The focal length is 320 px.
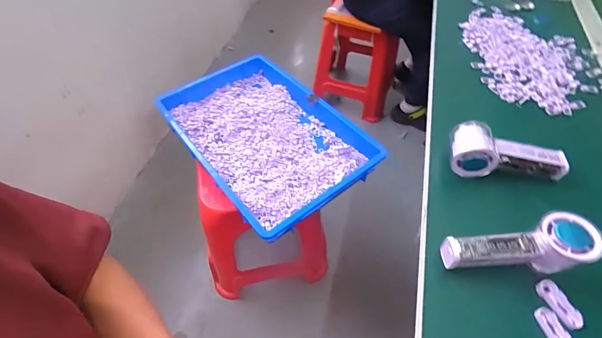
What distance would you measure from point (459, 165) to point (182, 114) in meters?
0.695

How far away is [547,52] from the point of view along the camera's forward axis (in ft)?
2.115

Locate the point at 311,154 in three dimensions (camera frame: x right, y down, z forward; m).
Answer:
(0.024, -0.036, 0.815)

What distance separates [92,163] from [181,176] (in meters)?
0.380

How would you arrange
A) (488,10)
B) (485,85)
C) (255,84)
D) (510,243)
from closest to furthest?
(510,243) < (485,85) < (488,10) < (255,84)

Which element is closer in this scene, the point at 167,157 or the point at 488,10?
the point at 488,10

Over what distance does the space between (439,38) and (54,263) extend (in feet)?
2.413

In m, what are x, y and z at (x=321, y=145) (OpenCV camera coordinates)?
(0.051, -0.060, 0.839)

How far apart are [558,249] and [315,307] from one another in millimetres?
701

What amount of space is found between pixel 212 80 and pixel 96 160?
79.0 cm

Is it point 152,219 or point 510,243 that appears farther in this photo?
point 152,219

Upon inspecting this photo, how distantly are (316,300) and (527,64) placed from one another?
0.766 meters

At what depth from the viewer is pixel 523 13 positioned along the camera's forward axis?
2.401ft

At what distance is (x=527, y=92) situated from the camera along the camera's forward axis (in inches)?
22.79

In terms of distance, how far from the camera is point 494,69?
0.620m

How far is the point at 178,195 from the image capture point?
1.457 meters

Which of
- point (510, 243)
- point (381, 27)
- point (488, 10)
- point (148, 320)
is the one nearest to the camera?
point (148, 320)

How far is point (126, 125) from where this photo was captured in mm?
1333

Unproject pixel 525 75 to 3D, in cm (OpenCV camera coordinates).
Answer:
(40.6, -17.0, 60.7)

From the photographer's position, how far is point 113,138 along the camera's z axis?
134.4cm

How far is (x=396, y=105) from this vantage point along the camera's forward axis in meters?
1.488

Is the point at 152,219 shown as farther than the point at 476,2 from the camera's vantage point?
Yes

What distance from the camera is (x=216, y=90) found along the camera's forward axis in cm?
94.0
